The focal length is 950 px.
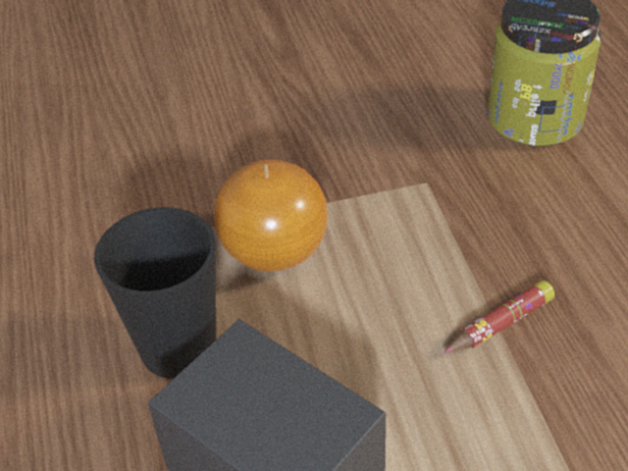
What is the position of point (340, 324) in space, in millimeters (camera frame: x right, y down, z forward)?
(19, 61, 652)

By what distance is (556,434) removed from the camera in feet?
1.915

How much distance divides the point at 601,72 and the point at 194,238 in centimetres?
43.2

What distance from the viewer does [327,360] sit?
631 mm

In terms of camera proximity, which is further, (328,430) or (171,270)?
(171,270)

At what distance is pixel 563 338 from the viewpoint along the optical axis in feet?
2.084

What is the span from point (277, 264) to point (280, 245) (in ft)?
0.062

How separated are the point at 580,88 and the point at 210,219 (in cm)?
30.4

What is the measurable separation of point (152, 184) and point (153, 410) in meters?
0.273

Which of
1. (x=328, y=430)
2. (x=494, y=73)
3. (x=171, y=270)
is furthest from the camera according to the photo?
(x=494, y=73)

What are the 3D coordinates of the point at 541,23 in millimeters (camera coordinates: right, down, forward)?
(171, -160, 711)

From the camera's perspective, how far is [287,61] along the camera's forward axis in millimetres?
871

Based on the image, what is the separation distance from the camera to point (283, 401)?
0.524m

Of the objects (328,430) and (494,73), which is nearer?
(328,430)

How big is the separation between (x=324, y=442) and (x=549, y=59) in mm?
359

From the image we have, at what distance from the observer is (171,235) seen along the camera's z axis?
0.611 m

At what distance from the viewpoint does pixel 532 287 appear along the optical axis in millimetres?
649

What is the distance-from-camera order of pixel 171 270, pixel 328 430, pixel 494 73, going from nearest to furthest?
pixel 328 430 < pixel 171 270 < pixel 494 73

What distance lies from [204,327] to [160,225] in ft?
0.233

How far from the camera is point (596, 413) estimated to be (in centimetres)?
59.3

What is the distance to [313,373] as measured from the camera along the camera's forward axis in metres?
0.536

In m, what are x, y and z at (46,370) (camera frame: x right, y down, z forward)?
(-0.179, 0.090, 0.636)
